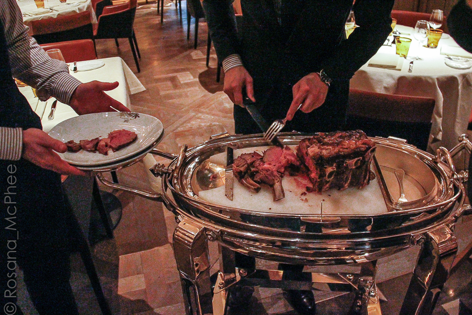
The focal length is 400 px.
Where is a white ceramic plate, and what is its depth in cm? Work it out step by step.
Pixel: (102, 130)
Edge pixels: (51, 136), (163, 129)
Size in pixels = √((163 - 51)² + (136 - 129)²) = 112 px
Actual size ≈ 27.3 cm
Distance from the camera = focal length · actual size / size in pixels = 400 · 27.3 / 112 = 97.5 cm
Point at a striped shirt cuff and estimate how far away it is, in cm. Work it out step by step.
Pixel: (65, 87)
Edge pixels: (59, 101), (71, 75)
Size in pixels = √((71 - 59)² + (101 - 75)²) = 29 px
Actual size ≈ 7.4 cm
Distance from the camera = focal length · actual size / size in pixels = 400 · 7.4 / 29 = 102.1 cm
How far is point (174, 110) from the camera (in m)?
2.738
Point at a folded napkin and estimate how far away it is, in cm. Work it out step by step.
Pixel: (386, 61)
Edge pixels: (369, 60), (403, 62)
Size in pixels = √((403 - 369)² + (62 - 60)²) = 34 px
Actual size ≈ 15.1 cm
Distance from the camera = focal length · actual size / size in pixels = 400 · 15.1 / 34 = 177.6 cm
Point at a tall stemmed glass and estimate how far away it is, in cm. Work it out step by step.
Pixel: (420, 35)
Edge pixels: (416, 60), (423, 20)
Size in pixels = √((423 - 416)² + (60 - 20)²) = 41 px
Actual size ≈ 20.3 cm
Distance from the camera = focal length · actual size / size in pixels = 400 · 20.3 / 41 = 198.0 cm
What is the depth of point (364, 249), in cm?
79.1
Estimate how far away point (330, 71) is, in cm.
101.4
